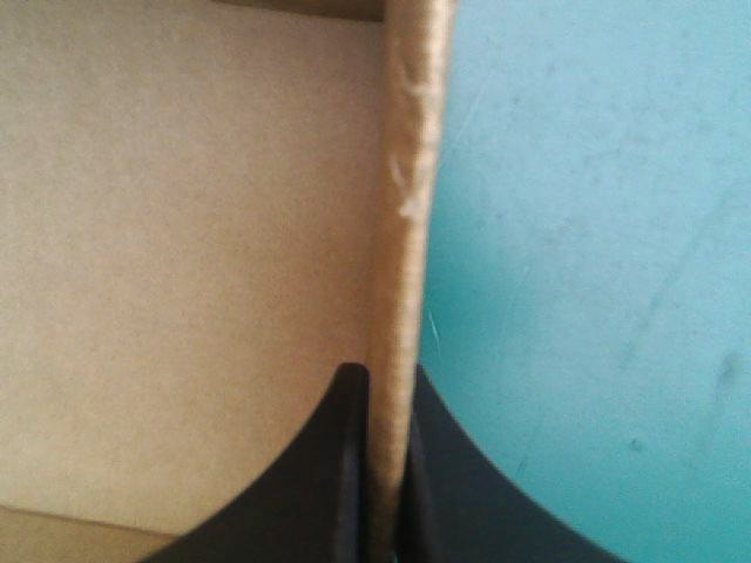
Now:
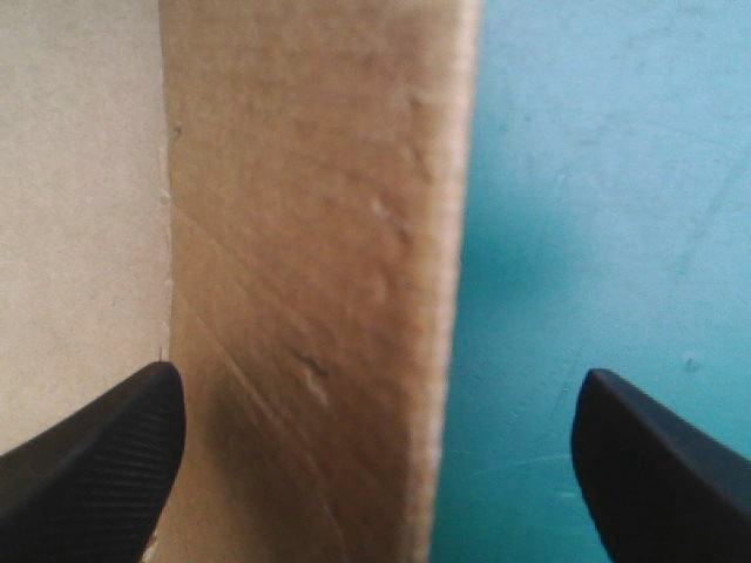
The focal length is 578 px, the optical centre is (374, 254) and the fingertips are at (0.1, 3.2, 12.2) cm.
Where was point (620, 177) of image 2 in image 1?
[576, 272]
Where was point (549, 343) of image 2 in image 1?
[512, 417]
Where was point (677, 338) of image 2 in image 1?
[623, 419]
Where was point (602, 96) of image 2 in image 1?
[563, 203]
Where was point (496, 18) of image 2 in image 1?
[478, 132]
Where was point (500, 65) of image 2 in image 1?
[479, 170]
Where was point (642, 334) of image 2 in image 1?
[593, 414]
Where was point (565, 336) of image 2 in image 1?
[526, 411]
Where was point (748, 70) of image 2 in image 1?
[682, 190]
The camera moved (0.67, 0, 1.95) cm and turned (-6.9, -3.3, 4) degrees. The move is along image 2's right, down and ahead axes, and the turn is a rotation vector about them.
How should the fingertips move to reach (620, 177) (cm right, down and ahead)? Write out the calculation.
Match in image 1: (576, 272)
Lens distortion: small
Without the rotation = (576, 272) rotated by (6.9, 3.3, -4) degrees = (614, 186)
Parallax in y = 186 - 177 = 9 px, too small to triangulate
Estimated depth: about 15.9 cm
Right of the camera = (x - centre x) * depth / focal length = (620 - 374) * 15.9 / 578 = 6.8 cm
Down from the camera = (y - centre y) * depth / focal length = (177 - 254) * 15.9 / 578 = -2.1 cm
Offset = (right, down, depth) - fingertips = (6.8, -2.1, 15.9) - (0.1, 3.2, 12.2) = (6.7, -5.3, 3.7) cm
Between the fingers? no
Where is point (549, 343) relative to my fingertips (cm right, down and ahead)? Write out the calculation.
Match in image 1: (512, 417)
Lens distortion: small
Without the rotation = (512, 417) rotated by (6.9, 3.3, -4) degrees = (552, 335)
Parallax in y = 335 - 343 = -8 px, too small to triangulate
Estimated depth: about 17.2 cm
Right of the camera = (x - centre x) * depth / focal length = (549 - 374) * 17.2 / 578 = 5.2 cm
Down from the camera = (y - centre y) * depth / focal length = (343 - 254) * 17.2 / 578 = 2.6 cm
Offset = (right, down, depth) - fingertips = (5.2, 2.6, 17.2) - (0.1, 3.2, 12.2) = (5.1, -0.6, 5.0) cm
Between the fingers? no
